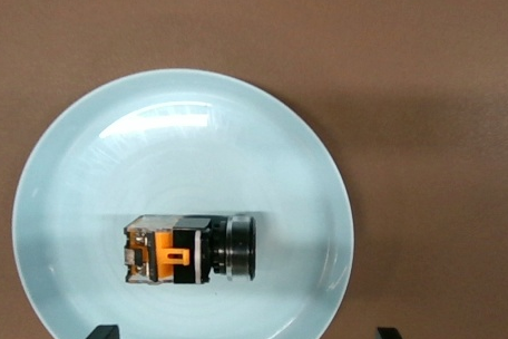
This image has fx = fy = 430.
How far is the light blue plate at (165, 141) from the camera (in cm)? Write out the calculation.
Real span ≈ 18.6 cm
Opposite edges: (39, 143), (329, 322)
Span in pixels = √((329 − 39)² + (322 − 143)²) = 341 px
Distance from the camera = focal length × real span / span in pixels = 430 × 18.6 / 341 = 23.5 cm
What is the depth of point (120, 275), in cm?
25.6
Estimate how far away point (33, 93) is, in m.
0.241
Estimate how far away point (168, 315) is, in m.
0.259
